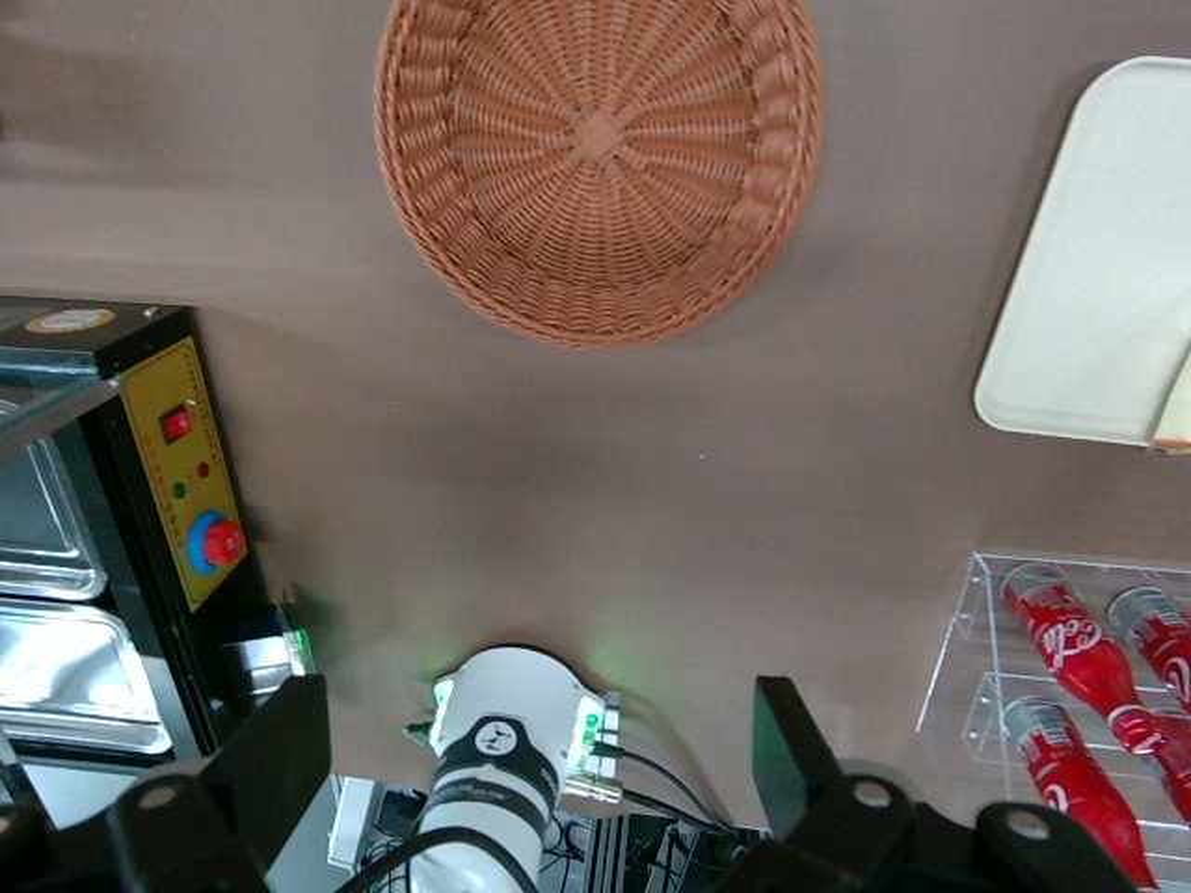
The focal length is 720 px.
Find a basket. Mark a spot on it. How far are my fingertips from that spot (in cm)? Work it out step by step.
Where the fingertips would meet: pixel (547, 687), depth ≈ 16.3 cm
Basket: pixel (596, 168), depth ≈ 52.0 cm
Forward = object depth - fingertip depth = 52.0 - 16.3 = 35.7 cm
Right of the fingertips ≈ 0.9 cm
Down from the fingertips ≈ -26.0 cm
Straight-line distance = √(forward² + right² + down²) = √(35.7² + 0.9² + (-26.0)²) = 44.2 cm
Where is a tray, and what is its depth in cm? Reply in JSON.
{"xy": [1098, 279], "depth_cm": 52.4}
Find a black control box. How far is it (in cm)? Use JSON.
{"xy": [159, 466], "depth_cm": 59.1}
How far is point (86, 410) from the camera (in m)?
0.513
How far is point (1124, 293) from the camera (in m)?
0.526
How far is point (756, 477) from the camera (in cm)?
63.7
